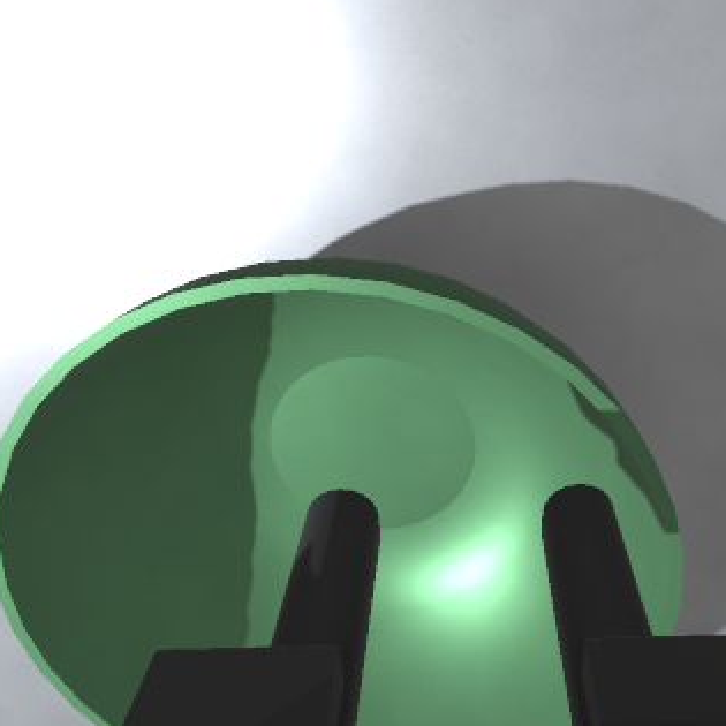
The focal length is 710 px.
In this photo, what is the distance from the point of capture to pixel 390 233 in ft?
0.617

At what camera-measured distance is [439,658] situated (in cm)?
22.2

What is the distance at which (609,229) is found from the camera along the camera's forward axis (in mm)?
177

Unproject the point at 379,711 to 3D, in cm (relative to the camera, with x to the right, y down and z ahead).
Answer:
(0.6, 10.0, 22.0)

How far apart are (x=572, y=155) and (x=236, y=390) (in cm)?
11.4

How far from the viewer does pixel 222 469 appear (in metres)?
0.223

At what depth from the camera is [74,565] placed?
0.655 feet

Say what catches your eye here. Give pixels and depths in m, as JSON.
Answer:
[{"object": "bowl", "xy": [280, 418], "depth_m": 0.217}]

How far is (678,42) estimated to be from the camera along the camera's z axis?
0.501 ft

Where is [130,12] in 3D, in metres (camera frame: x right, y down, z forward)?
(-0.055, -0.084, 0.172)

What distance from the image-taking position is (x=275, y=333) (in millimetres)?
197

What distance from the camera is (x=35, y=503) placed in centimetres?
18.3

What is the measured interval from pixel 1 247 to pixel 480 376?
135 mm
